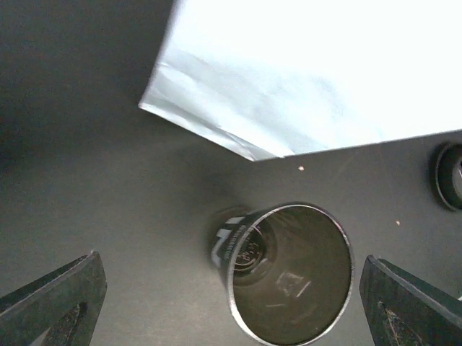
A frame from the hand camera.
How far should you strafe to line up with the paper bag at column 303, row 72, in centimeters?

About 2.9 centimeters to the right, I think.

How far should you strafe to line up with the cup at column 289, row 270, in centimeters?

About 4.6 centimeters to the right, I think.

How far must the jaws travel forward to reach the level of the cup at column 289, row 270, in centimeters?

Estimated 10.7 centimeters.

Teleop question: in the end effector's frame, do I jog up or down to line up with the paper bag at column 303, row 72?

Move up.

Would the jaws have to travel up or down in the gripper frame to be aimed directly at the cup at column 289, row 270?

It's down.

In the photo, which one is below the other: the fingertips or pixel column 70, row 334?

In the photo, pixel column 70, row 334 is below the fingertips.

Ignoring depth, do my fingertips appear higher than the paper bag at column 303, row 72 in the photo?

No.

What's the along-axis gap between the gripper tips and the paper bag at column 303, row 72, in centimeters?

Still 5.5 centimeters.

